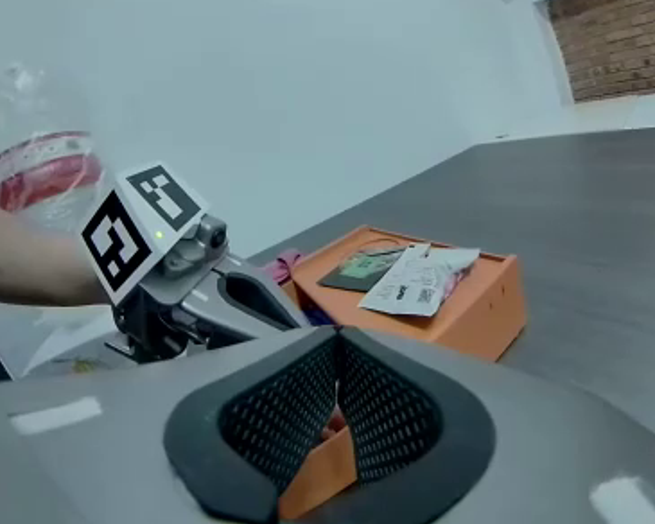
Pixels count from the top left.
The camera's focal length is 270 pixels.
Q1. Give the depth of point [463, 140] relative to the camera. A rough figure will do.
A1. 36 in.

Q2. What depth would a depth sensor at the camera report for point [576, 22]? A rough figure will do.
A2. 28 in.

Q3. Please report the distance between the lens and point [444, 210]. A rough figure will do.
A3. 21 in.

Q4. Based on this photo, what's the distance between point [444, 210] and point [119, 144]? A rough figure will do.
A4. 30 in.

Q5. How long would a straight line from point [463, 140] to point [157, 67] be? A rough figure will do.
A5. 41 in.

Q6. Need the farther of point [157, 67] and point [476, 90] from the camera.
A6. Point [476, 90].

